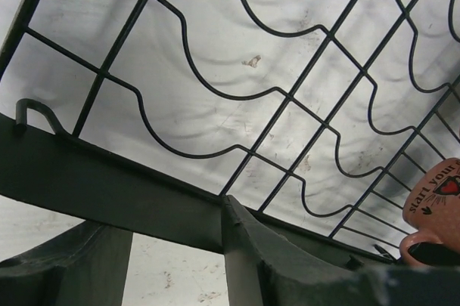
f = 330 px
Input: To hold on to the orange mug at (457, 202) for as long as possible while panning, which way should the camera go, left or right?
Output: right
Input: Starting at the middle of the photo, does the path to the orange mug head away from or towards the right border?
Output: towards
